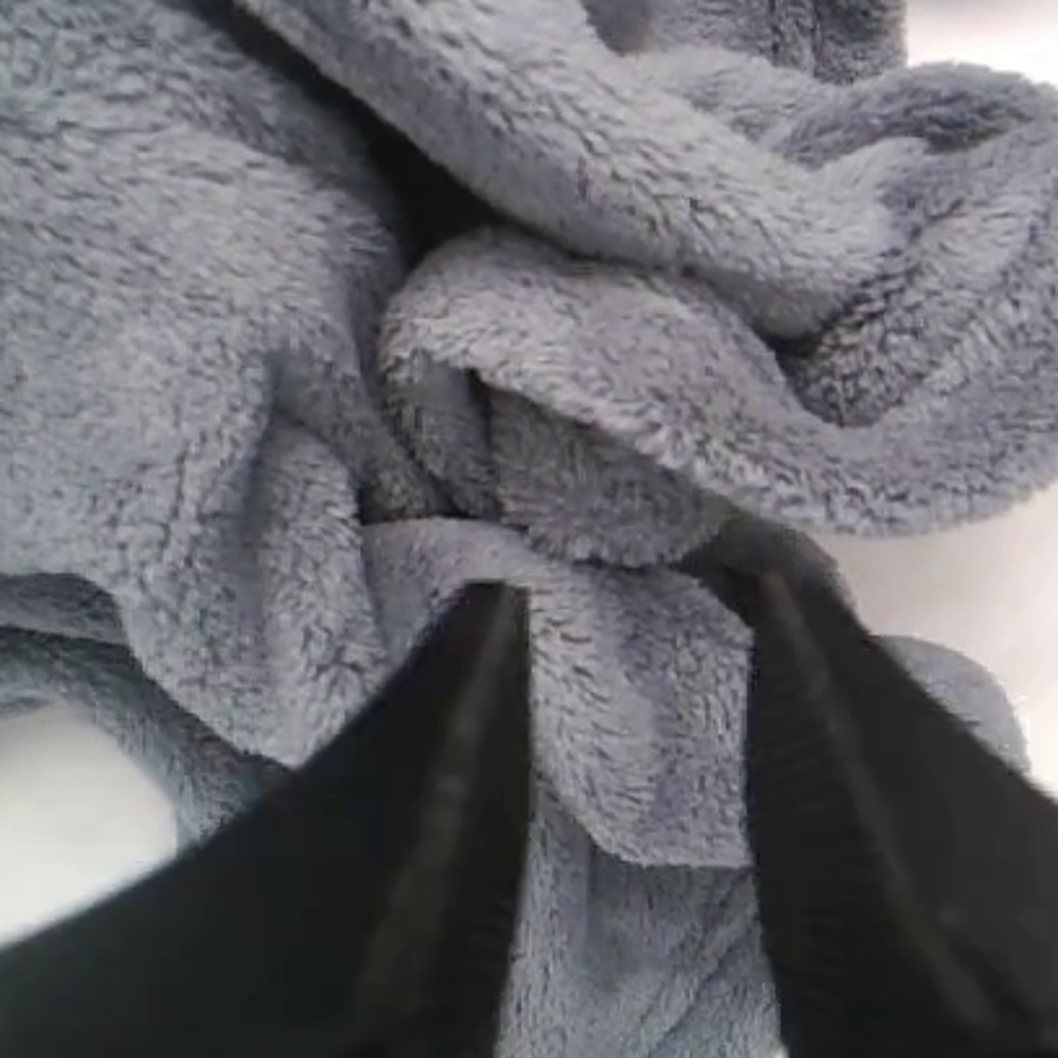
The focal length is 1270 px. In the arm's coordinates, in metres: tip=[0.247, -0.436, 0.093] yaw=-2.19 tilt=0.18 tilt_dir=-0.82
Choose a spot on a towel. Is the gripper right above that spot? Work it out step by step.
Towel: pixel (584, 213)
Going straight down, the gripper lands at: (628, 547)
Error right in the picture ~ -0.006 m
Error up in the picture ~ 0.046 m
Picture right, in the arm's axes = (cos(yaw), sin(yaw)) = (cos(-2.19), sin(-2.19)) = (-0.580, -0.814)
Picture up, in the arm's axes = (-sin(yaw), cos(yaw)) = (0.814, -0.580)
Move = error right * picture right + error up * picture up = -0.006 * (-0.580, -0.814) + 0.046 * (0.814, -0.580) = (0.041, -0.022) m
New position = tip + move = (0.247, -0.436) + (0.041, -0.022) = (0.288, -0.458) m
Distance to move = sqrt(0.041**2 + (-0.022)**2) = 0.047 m
Lined up (within 0.02 m)? 0.047 >= 0.02, so no
